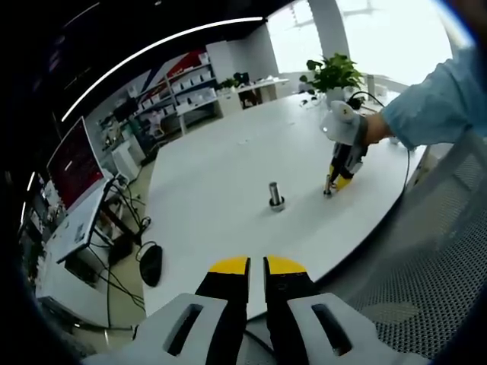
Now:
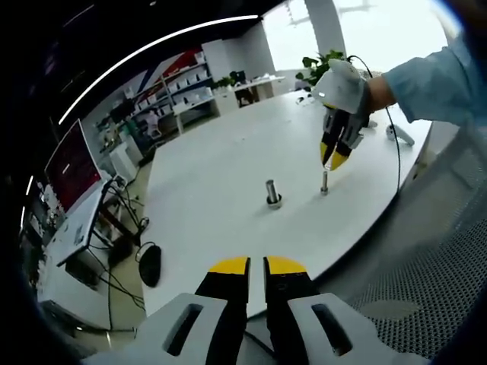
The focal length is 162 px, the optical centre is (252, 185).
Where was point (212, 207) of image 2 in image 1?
[215, 208]
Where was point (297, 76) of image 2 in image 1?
[301, 78]
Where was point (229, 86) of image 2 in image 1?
[233, 87]
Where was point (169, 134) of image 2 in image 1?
[172, 134]
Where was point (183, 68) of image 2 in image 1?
[186, 69]
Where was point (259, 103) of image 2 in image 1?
[263, 105]
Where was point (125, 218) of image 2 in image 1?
[126, 217]
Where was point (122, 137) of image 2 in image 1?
[125, 136]
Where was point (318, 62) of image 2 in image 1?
[322, 65]
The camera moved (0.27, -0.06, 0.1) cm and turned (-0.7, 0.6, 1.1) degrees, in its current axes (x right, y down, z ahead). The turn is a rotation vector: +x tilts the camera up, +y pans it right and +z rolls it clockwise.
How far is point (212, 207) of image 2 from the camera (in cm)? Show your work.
In image 1: (215, 208)
Lens distortion: small
Corrected for the turn = (215, 208) rotated by (0.7, -0.6, -1.1) degrees = (214, 207)
Parallax in x = 214 - 212 = 2 px, too small to triangulate
Estimated depth ≈ 42.3 cm
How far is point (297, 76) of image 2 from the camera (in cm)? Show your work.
In image 1: (301, 78)
Lens distortion: too large to triangulate
Estimated depth ≈ 86.7 cm
